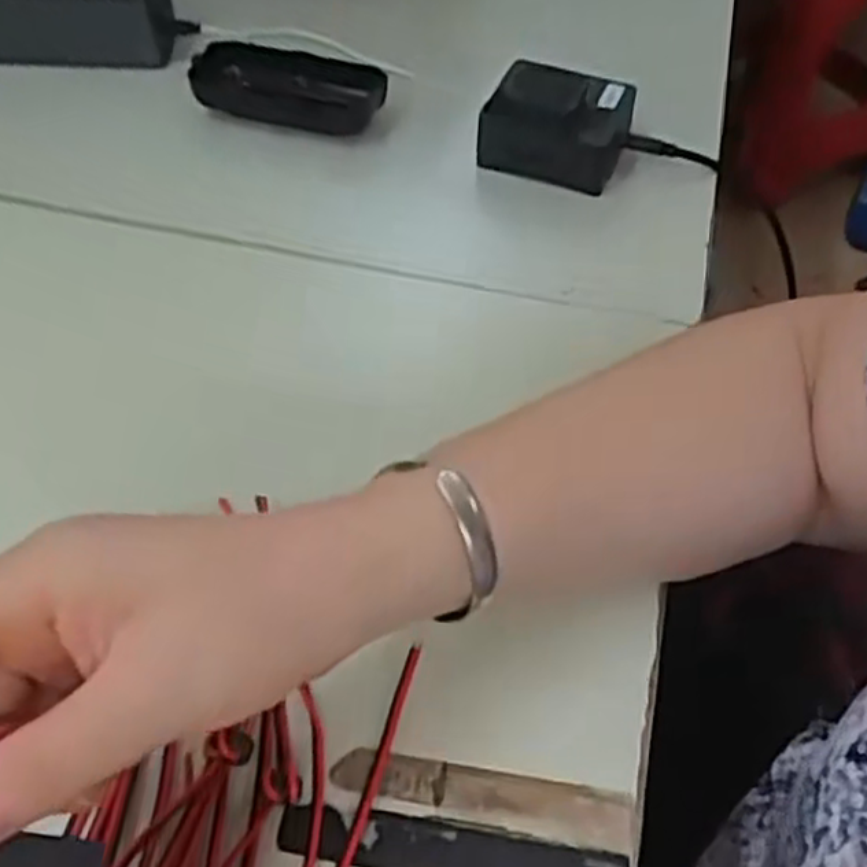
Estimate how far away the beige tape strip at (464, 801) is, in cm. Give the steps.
Opposite edges: (328, 771), (637, 826)
Real size ≈ 10.5 cm
Apparent size = √((637 - 328)² + (826 - 771)²) = 314 px
Focal length ≈ 940 px
Distance from the camera = focal length × real size / apparent size = 940 × 10.5 / 314 = 31.4 cm
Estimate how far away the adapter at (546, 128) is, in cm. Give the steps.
Opposite edges: (481, 109), (624, 144)
Real size ≈ 8.4 cm
Apparent size = √((624 - 481)² + (144 - 109)²) = 147 px
Distance from the camera = focal length × real size / apparent size = 940 × 8.4 / 147 = 53.7 cm
